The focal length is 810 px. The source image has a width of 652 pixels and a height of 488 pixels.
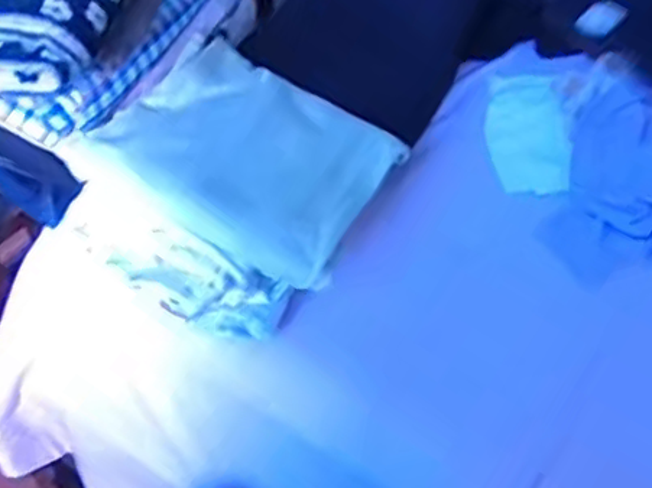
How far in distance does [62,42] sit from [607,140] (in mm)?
515

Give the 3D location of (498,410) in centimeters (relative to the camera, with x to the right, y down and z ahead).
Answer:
(13.5, 13.1, 63.7)

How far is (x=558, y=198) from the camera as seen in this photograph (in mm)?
751

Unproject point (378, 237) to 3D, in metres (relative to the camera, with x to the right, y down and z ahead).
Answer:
(0.045, -0.006, 0.704)

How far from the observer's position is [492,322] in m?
0.671

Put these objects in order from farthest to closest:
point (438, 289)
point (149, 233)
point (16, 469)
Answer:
point (16, 469), point (438, 289), point (149, 233)

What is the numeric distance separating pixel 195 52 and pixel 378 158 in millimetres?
184

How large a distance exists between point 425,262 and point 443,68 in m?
0.374

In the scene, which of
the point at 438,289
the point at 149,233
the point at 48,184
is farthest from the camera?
the point at 48,184

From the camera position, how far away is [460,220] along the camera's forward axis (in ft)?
2.388

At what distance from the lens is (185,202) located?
2.010 feet

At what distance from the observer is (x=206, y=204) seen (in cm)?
61.7

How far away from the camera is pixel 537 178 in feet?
2.515

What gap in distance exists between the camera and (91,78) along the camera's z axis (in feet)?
1.995

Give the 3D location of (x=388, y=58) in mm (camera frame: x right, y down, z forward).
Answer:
(77, -230, 1002)

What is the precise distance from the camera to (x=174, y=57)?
27.46 inches

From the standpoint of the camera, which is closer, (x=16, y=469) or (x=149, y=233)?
(x=149, y=233)

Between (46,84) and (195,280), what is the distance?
175 millimetres

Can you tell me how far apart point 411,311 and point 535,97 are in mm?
296

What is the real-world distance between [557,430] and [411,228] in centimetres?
21.0

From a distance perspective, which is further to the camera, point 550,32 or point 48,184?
point 550,32

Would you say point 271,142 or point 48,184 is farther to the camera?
point 48,184

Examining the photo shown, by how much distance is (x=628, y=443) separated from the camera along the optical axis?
0.610 metres
